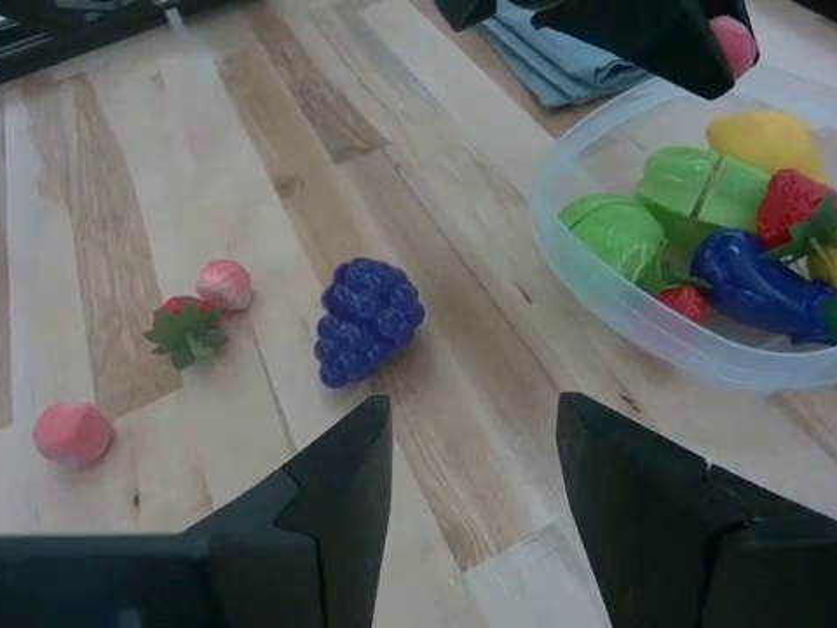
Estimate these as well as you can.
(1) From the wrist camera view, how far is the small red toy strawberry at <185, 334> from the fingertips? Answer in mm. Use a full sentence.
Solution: The small red toy strawberry at <185, 334> lies roughly 220 millimetres from the fingertips.
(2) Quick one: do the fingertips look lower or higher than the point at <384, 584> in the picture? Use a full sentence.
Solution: In the picture, the fingertips appear higher than the point at <384, 584>.
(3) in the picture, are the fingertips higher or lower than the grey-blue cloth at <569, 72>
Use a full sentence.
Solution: In the picture, the fingertips appear lower than the grey-blue cloth at <569, 72>.
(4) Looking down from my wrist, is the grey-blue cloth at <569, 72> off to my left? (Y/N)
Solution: N
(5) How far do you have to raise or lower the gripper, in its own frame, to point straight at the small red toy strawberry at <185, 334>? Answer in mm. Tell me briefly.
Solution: It's 53 millimetres down in the gripper's frame.
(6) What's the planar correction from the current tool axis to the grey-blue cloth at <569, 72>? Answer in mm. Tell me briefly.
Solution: Move 89 millimetres right and 77 millimetres up.
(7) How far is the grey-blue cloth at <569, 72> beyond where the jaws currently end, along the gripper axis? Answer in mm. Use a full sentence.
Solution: The forward distance from the fingertips along the tool axis to the grey-blue cloth at <569, 72> is 320 millimetres.
